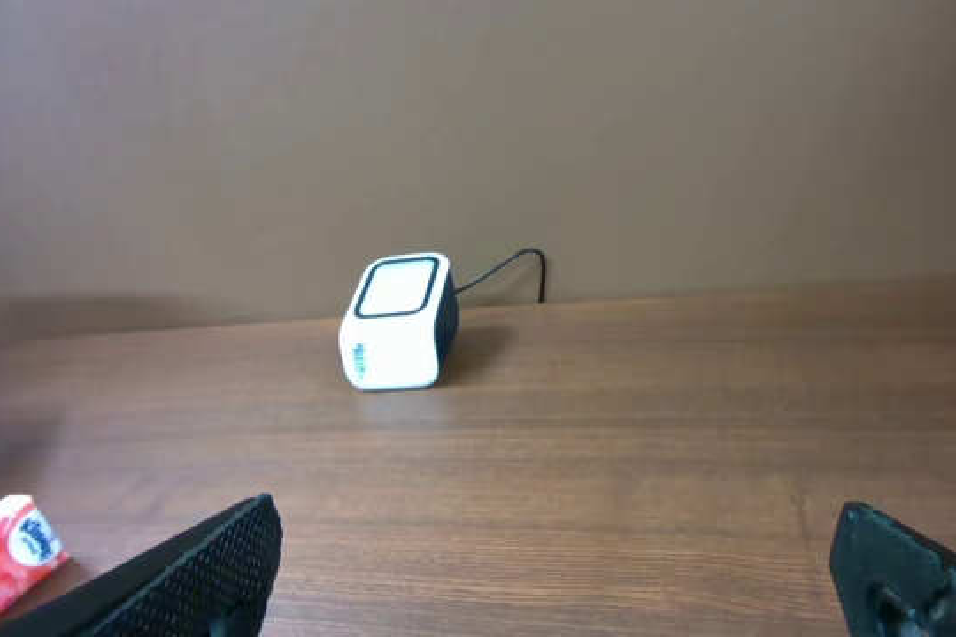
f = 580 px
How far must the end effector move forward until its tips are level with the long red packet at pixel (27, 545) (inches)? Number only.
7.2

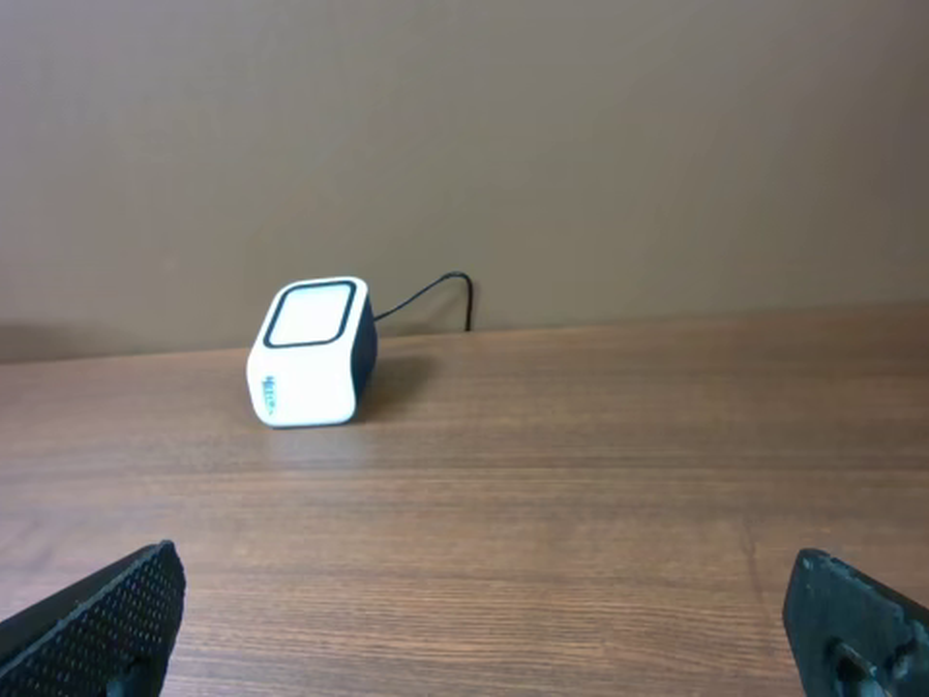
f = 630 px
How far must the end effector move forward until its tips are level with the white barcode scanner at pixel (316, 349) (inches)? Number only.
15.1

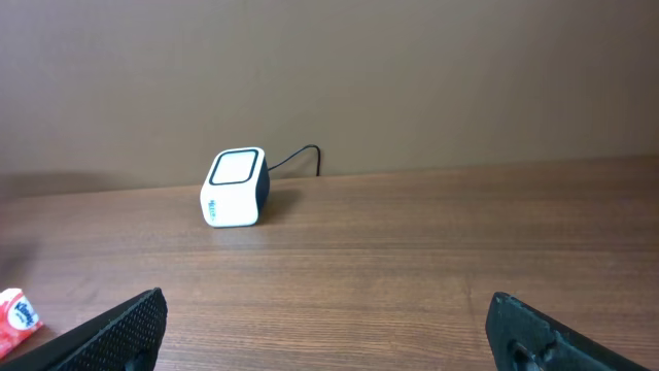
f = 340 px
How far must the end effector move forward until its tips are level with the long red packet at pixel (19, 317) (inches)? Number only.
7.2

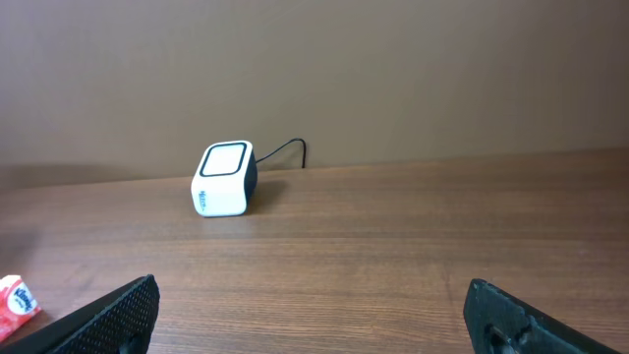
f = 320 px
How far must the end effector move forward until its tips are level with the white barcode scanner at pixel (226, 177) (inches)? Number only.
15.1

